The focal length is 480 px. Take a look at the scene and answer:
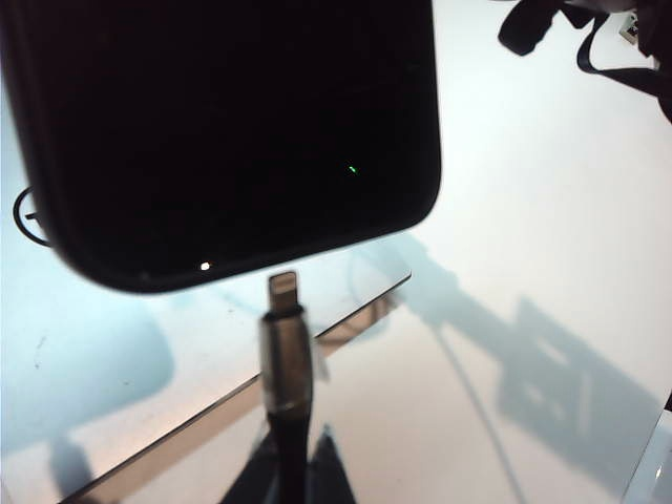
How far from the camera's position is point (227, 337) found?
22.8 centimetres

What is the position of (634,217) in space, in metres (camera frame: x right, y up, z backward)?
(0.316, 0.039, -0.523)

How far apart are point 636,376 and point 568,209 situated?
0.555 feet

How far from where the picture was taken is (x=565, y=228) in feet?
1.475

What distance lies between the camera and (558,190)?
48.2 cm

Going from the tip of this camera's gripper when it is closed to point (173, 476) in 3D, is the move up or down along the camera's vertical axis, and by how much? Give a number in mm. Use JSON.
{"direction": "down", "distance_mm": 57}

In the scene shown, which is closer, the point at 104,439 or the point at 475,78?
the point at 104,439

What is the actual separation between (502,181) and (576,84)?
0.328 meters

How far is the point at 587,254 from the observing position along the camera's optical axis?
1.446ft

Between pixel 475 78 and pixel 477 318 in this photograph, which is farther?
pixel 475 78

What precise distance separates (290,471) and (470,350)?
255mm

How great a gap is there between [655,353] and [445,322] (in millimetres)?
216

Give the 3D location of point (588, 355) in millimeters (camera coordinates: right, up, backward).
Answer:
(185, -78, -365)

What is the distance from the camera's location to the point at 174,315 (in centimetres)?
22.2

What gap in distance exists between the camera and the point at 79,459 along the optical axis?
17.7 cm

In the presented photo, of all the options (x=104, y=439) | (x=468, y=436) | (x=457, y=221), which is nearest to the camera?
(x=104, y=439)

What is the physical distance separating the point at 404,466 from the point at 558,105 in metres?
0.513

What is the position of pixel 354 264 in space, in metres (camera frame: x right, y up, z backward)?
(0.006, -0.007, -0.289)

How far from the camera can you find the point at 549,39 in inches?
28.17

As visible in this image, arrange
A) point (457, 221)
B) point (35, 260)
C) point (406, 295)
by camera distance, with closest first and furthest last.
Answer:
point (35, 260)
point (406, 295)
point (457, 221)

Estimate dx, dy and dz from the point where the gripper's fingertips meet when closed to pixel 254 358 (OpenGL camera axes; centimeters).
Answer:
(-3.4, -1.3, -13.4)

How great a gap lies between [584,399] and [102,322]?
31.1 centimetres

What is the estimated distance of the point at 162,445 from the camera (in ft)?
0.681

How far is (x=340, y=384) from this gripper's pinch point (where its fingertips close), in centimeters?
16.9

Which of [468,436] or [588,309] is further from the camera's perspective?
[588,309]

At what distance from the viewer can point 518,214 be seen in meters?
0.428

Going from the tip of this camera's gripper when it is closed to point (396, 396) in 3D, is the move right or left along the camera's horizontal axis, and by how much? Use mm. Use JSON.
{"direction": "right", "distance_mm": 39}
